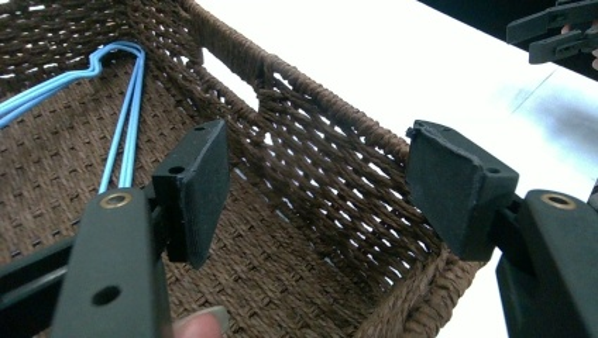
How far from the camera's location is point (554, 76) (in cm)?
46.7

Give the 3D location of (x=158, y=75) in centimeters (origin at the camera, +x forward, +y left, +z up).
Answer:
(32.7, 15.0, 10.1)

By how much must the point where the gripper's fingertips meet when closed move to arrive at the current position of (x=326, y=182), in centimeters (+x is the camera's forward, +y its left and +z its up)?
(8.0, -1.2, -1.3)

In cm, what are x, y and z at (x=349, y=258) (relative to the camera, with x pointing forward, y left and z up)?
(20.8, -3.4, -6.1)

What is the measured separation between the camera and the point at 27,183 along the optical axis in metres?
0.227

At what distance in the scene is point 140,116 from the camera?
11.33 inches

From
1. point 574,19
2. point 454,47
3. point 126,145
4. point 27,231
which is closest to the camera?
point 27,231

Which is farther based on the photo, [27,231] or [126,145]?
[126,145]

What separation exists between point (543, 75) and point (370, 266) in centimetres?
47.5

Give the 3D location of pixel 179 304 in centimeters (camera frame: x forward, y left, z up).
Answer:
(18.9, 7.4, -8.4)

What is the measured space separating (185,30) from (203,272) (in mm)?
186

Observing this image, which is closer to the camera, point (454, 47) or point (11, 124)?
point (11, 124)

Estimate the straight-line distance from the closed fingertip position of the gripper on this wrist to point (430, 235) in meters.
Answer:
0.079

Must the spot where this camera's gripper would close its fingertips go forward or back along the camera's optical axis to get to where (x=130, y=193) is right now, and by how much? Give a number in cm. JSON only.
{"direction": "back", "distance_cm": 3.2}

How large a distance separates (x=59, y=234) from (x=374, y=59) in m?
0.404

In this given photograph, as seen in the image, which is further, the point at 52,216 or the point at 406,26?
the point at 406,26

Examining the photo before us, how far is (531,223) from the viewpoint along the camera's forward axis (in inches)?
2.61

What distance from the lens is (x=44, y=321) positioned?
0.211 feet

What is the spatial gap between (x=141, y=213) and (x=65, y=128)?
10.32 inches

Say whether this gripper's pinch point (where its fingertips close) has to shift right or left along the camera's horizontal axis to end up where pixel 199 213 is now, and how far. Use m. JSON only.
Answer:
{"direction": "left", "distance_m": 0.032}

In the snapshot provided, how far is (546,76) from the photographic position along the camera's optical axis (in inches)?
18.30

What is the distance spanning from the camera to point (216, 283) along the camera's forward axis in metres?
0.199

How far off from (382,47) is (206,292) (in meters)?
0.418

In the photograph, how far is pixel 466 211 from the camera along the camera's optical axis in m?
0.082

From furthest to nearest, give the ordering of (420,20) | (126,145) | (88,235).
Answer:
(420,20), (126,145), (88,235)

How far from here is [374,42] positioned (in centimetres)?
46.6

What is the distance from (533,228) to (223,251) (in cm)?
18.7
